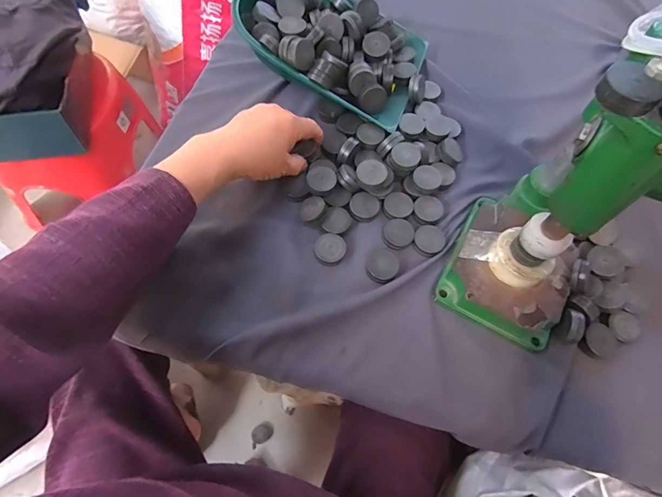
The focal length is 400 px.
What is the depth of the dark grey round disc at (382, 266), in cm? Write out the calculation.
Edges: (382, 248), (382, 283)
Actual size ≈ 3.6 cm
Size in pixels = 283 - 248 = 35 px
Depth = focal length · actual size / size in pixels = 400 · 3.6 / 35 = 41.1 cm
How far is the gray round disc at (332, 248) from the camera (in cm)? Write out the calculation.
Edges: (313, 249), (346, 249)
Actual size ≈ 3.5 cm
Size in pixels = 346 - 313 = 33 px
Depth = focal length · actual size / size in pixels = 400 · 3.5 / 33 = 42.4 cm
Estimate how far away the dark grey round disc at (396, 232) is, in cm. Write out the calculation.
Edges: (382, 233), (414, 233)
Actual size ≈ 3.6 cm
Size in pixels = 414 - 382 = 32 px
Depth = focal length · actual size / size in pixels = 400 · 3.6 / 32 = 45.0 cm
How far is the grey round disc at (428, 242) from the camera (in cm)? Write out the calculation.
Edges: (413, 240), (445, 240)
Actual size ≈ 3.5 cm
Size in pixels = 445 - 413 = 32 px
Depth = focal length · actual size / size in pixels = 400 · 3.5 / 32 = 43.8 cm
